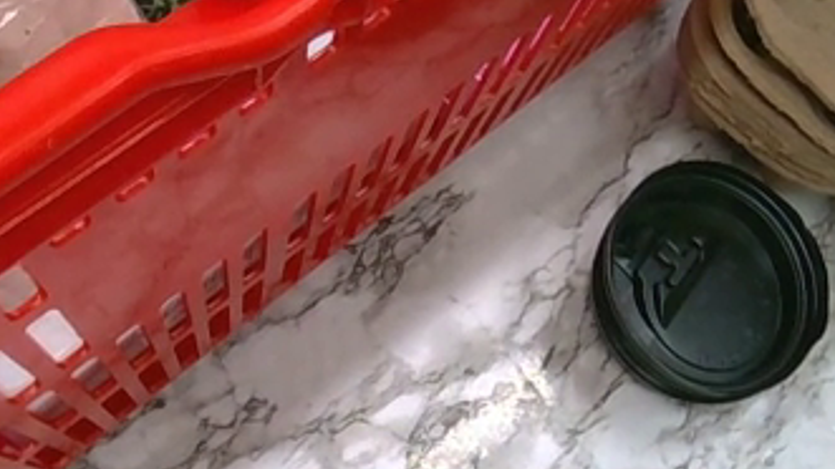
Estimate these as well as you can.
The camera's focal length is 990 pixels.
**The black round lid seen at (707,268) — how wide is it in reality in millimeters? Reply in plain English.**
A grasp on the black round lid seen at (707,268) requires a jaw opening of about 91 mm.

**Work out how far the red basket seen at (455,6) is from the black round lid seen at (707,268). Give it in millimeters. Reply in plain English.**
The direct distance between the red basket seen at (455,6) and the black round lid seen at (707,268) works out to 191 mm.

